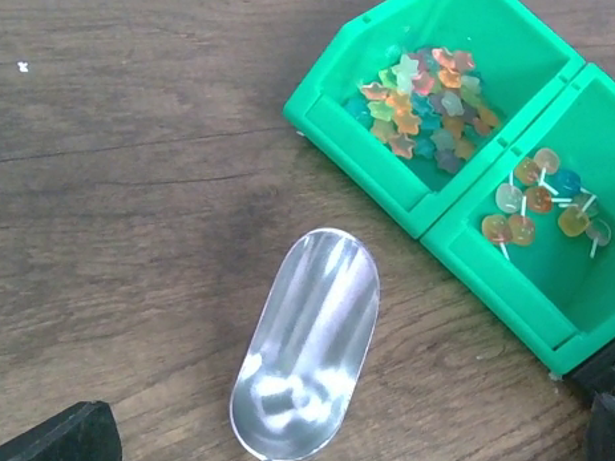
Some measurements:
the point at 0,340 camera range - 10.6 inches
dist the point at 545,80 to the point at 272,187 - 8.7 inches
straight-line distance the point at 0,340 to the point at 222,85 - 8.2 inches
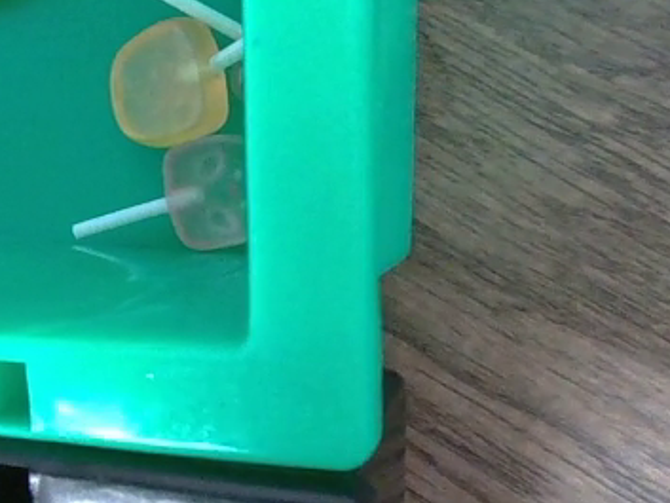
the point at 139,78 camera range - 5.4 inches
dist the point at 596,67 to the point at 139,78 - 3.2 inches
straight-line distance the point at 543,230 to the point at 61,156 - 3.8 inches
